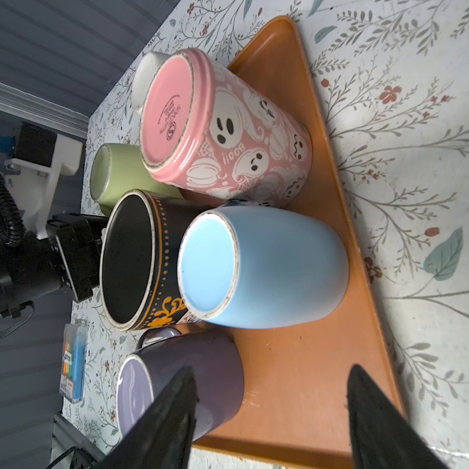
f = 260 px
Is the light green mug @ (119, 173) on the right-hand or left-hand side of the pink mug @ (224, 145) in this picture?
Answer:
left
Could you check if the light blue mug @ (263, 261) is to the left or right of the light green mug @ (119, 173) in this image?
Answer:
right
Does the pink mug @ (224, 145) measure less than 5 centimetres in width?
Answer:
No
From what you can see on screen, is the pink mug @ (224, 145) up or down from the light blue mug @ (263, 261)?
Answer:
up
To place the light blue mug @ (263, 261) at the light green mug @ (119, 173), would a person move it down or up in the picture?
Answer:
up
